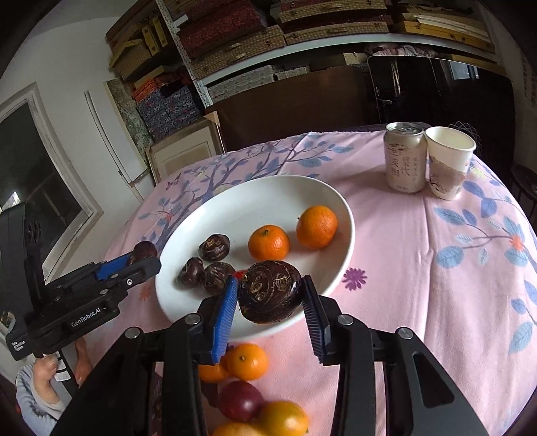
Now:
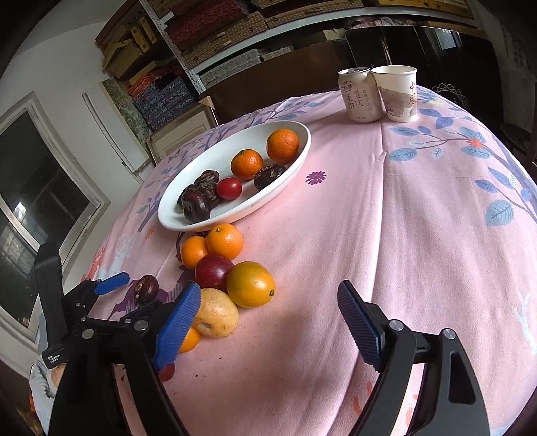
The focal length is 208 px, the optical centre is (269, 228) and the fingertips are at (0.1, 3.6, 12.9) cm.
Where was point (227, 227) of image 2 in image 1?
[252, 350]
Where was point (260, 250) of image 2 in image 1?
[288, 371]
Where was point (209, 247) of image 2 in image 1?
[230, 369]
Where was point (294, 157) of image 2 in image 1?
[329, 245]
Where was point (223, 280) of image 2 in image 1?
[253, 416]
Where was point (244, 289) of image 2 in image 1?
[277, 429]
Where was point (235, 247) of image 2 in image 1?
[261, 370]
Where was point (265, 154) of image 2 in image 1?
[293, 233]
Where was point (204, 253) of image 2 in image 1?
[224, 374]
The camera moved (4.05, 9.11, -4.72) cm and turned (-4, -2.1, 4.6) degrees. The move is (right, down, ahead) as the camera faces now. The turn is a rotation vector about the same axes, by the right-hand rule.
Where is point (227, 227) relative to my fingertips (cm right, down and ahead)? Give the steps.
In image 1: (252, 350)
Lens distortion: too large to triangulate
Depth ~ 19.7 cm
Right of the camera ~ -4.1 cm
Down from the camera ~ -0.2 cm
Offset = (right, down, depth) - fingertips = (-4.1, -0.2, 19.7) - (0.1, 3.6, 12.9) = (-4.2, -3.8, 6.8) cm
Between the fingers? no
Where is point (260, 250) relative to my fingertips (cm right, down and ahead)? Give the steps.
In image 1: (288, 371)
Lens distortion: too large to triangulate
Depth ~ 20.3 cm
Right of the camera = (x - centre x) * depth / focal length = (260 - 269) * 20.3 / 208 = -0.9 cm
Down from the camera = (y - centre y) * depth / focal length = (250 - 228) * 20.3 / 208 = 2.1 cm
Offset = (right, down, depth) - fingertips = (-0.9, 2.1, 20.3) - (0.1, 3.6, 12.9) = (-1.0, -1.5, 7.4) cm
Between the fingers? no
